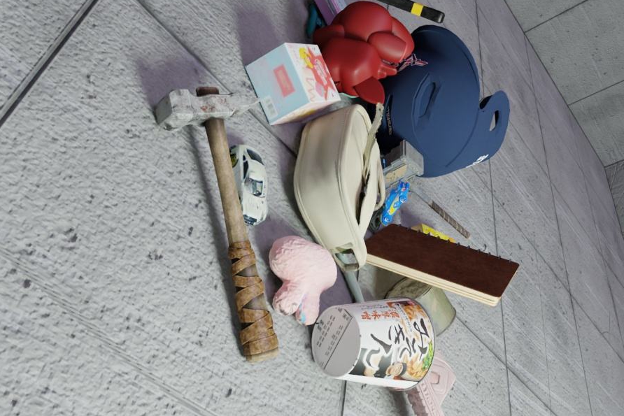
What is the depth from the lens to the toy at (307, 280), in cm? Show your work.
Edge pixels: (302, 238), (303, 324)
Physical size parallel to the image plane ≈ 10.8 cm
Apparent size = √((303 − 302)² + (324 − 238)²) = 86 px
Focal length ≈ 640 px
Distance = focal length × physical size ÷ apparent size = 640 × 10.8 ÷ 86 = 80.4 cm
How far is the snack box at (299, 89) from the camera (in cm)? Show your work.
Edge pixels: (255, 94), (325, 63)
Physical size parallel to the image plane ≈ 11.1 cm
Apparent size = √((325 − 255)² + (94 − 63)²) = 77 px
Distance = focal length × physical size ÷ apparent size = 640 × 11.1 ÷ 77 = 92.3 cm
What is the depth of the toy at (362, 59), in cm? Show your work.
Edge pixels: (324, 26), (384, 102)
Physical size parallel to the image plane ≈ 15.7 cm
Apparent size = √((384 − 324)² + (102 − 26)²) = 97 px
Distance = focal length × physical size ÷ apparent size = 640 × 15.7 ÷ 97 = 103.6 cm
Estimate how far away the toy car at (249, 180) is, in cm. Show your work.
Edge pixels: (243, 144), (259, 223)
Physical size parallel to the image plane ≈ 10.0 cm
Apparent size = √((259 − 243)² + (223 − 144)²) = 81 px
Distance = focal length × physical size ÷ apparent size = 640 × 10.0 ÷ 81 = 79.0 cm
